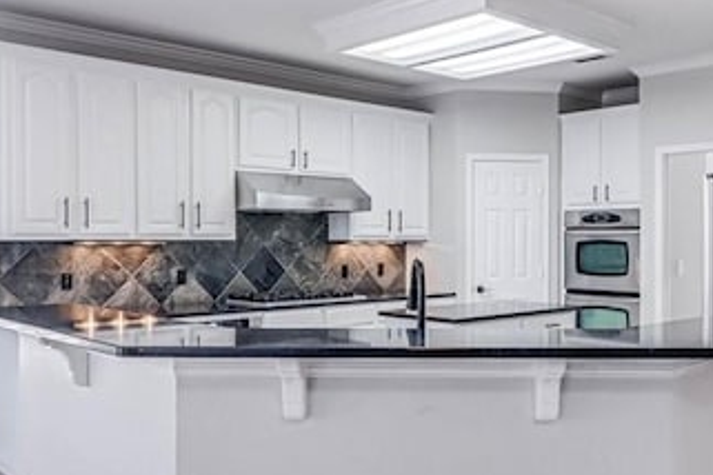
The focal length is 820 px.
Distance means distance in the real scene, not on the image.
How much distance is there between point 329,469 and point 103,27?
3.62 meters

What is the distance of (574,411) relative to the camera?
225 centimetres

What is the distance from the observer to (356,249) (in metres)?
6.63

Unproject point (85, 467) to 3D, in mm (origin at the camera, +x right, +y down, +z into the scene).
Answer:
(-911, 777, 2844)

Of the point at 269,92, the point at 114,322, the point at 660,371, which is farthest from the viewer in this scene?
the point at 269,92

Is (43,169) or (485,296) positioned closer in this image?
(43,169)

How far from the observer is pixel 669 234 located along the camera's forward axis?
5702 mm

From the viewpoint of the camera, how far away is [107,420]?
2.69m

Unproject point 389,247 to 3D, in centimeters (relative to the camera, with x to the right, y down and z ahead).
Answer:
(29, 8, 685)

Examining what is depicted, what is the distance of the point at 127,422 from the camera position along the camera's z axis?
257 centimetres

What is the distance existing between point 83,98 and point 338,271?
8.10ft

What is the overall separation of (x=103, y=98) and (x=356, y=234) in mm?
2129

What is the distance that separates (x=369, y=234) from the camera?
20.5 ft

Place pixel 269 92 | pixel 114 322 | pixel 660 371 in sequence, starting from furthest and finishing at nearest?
pixel 269 92 → pixel 114 322 → pixel 660 371

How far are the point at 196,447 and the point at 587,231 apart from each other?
466cm

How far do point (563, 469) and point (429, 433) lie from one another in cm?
38

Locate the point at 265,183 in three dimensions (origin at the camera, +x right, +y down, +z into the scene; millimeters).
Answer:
(-602, -365, 5559)

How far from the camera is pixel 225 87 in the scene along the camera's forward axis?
542 cm

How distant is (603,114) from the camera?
20.5 ft

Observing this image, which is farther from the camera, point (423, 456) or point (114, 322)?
point (114, 322)

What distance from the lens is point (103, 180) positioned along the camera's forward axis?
191 inches

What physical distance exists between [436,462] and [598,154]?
14.8 feet

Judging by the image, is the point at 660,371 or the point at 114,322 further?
the point at 114,322
